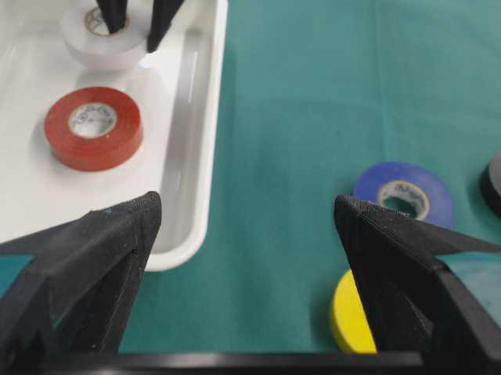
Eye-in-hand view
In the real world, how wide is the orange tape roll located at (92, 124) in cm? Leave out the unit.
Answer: 7.2
